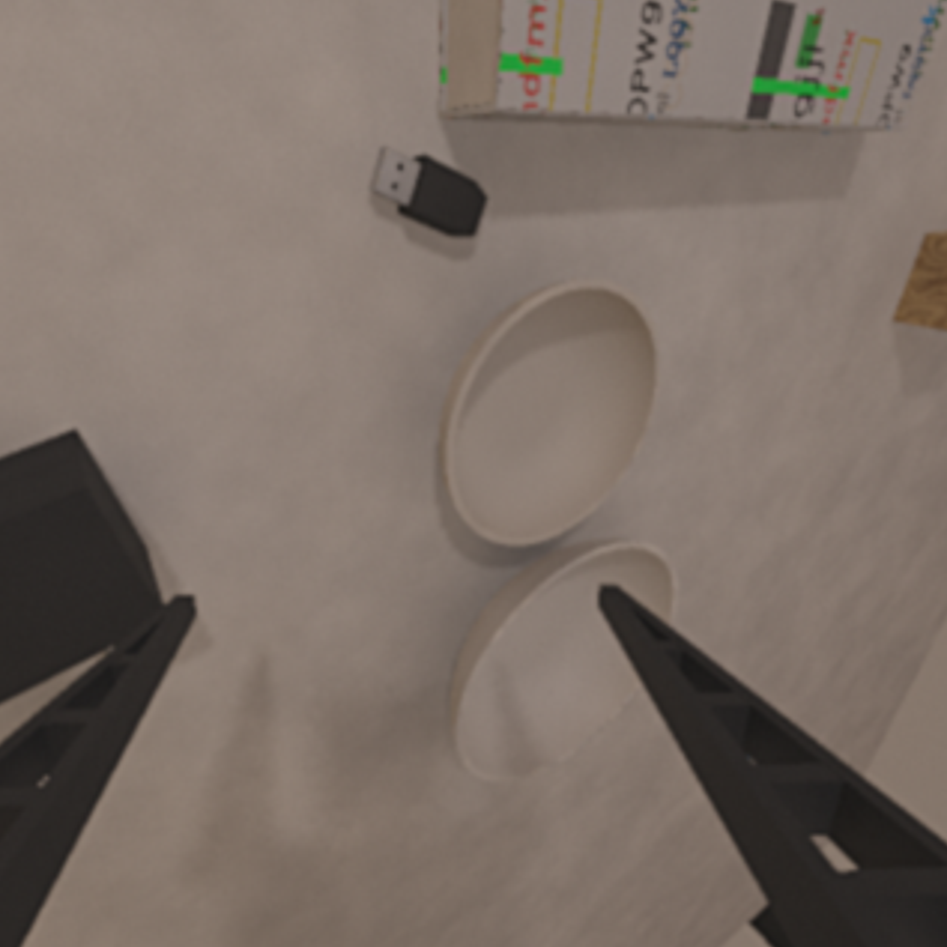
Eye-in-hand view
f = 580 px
Sideways adjustment for the plug? Measure in m. Return JSON. Positive means right.
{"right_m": 0.010}

Pixel column 431, row 425: lateral and vertical shift needed to align the TCP? Measure in m. Return JSON. Count right and up as positive.
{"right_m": 0.014, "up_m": 0.011}

how far to strafe and how far to raise or lower to aim at pixel column 91, row 279
Measure in m. Return JSON. Count right and up as positive.
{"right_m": -0.077, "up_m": 0.064}

Are the gripper fingertips closer than 0.09 m to pixel column 628, row 306? Return JSON.
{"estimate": false}

What's the approach-axis offset to the plug from the fingertips? Measure in m. Return JSON.
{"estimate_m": 0.081}

From the hand camera, give the plug's vertical offset from the gripper centerline. Measure in m. Return JSON. Use signs: + is up.
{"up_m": 0.088}

What's the approach distance from the fingertips to pixel column 431, row 425? Measure in m. Return JSON.
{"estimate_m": 0.107}

